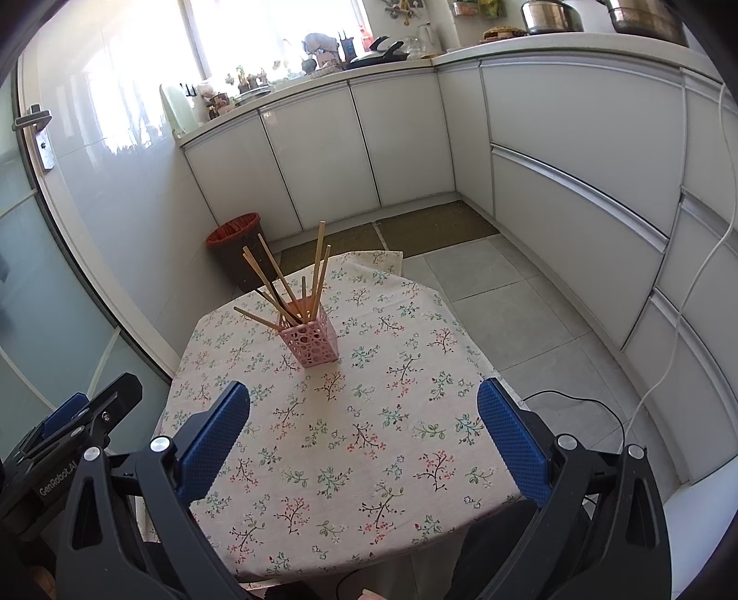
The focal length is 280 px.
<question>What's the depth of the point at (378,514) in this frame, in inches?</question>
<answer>11.2 inches</answer>
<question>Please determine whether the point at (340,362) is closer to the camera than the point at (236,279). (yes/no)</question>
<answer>Yes</answer>
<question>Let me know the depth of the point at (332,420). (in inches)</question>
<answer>16.0 inches</answer>
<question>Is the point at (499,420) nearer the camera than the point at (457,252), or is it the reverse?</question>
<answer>The point at (499,420)</answer>
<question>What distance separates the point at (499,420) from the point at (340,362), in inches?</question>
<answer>16.4 inches</answer>
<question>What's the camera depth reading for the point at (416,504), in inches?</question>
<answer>11.2 inches</answer>
